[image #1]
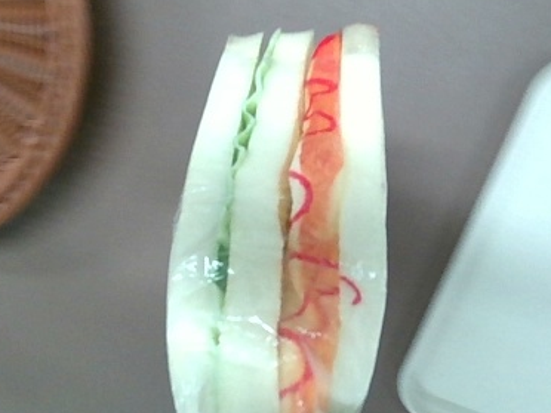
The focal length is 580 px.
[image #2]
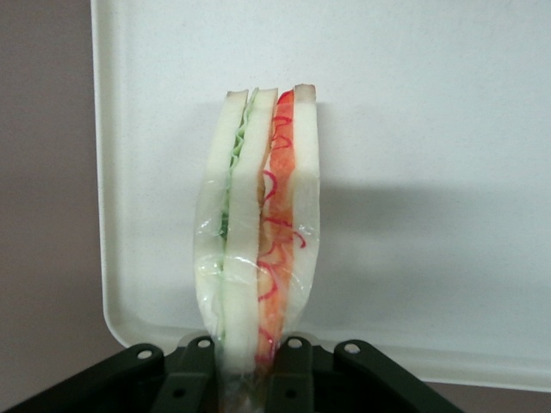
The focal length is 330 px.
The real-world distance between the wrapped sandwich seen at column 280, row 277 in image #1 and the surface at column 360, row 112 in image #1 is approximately 5.3 cm.
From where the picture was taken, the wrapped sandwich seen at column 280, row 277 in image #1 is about 13.3 cm away.
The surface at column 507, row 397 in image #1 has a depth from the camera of 38.4 cm.
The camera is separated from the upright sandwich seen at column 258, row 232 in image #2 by 13.5 cm.
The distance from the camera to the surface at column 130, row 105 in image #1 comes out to 39.6 cm.
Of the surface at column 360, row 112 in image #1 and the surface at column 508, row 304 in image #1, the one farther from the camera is the surface at column 508, row 304 in image #1.
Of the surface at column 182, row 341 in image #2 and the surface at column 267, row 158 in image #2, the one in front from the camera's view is the surface at column 267, row 158 in image #2.
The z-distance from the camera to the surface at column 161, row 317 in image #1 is 42.5 cm.
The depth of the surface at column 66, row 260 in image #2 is 23.1 cm.
